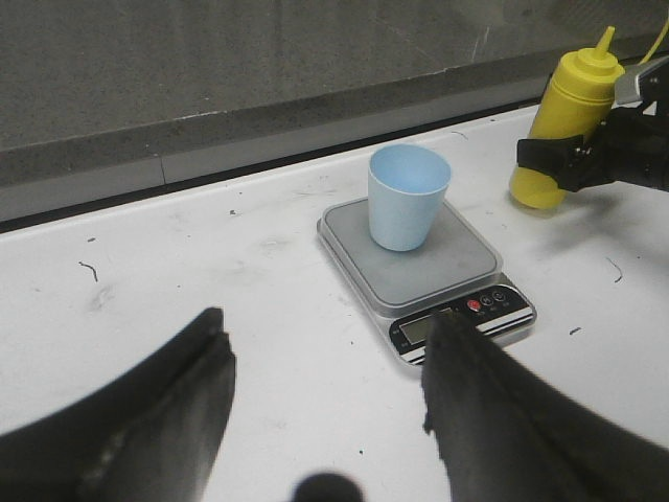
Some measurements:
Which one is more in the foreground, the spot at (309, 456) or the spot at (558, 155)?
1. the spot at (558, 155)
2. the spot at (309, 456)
2.
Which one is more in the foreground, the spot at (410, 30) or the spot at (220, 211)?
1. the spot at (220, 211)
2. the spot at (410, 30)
1.
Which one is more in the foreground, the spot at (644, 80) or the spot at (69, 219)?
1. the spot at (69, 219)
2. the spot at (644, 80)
2.
